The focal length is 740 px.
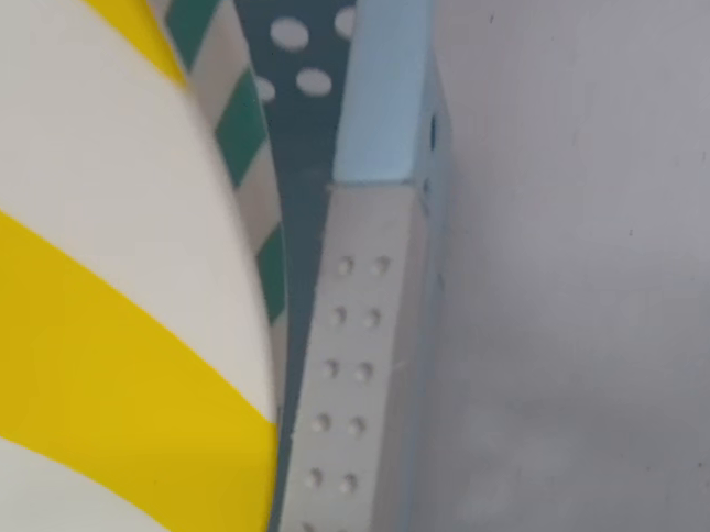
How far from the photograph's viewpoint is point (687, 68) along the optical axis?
19.6 cm

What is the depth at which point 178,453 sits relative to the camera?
11.0 centimetres

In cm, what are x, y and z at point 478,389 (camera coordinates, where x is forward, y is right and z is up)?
(18.1, 2.6, -2.7)

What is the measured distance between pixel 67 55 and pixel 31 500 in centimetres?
7.0

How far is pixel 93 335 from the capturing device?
0.10 meters

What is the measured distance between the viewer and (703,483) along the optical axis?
167mm

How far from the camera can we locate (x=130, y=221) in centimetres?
8.8

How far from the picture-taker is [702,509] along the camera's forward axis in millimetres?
165

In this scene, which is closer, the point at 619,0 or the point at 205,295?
the point at 205,295

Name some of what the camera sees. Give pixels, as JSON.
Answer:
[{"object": "metal strip", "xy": [337, 492]}]

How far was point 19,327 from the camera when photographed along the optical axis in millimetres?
90

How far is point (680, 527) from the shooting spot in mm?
165

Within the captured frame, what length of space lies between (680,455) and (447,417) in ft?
0.15

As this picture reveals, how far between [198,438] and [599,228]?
4.45 inches

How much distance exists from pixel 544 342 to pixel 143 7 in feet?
0.42

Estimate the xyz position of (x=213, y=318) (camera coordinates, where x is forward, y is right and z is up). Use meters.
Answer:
(0.097, -0.019, -0.007)

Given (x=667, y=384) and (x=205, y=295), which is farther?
(x=667, y=384)

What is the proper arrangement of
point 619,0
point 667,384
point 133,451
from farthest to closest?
point 619,0, point 667,384, point 133,451
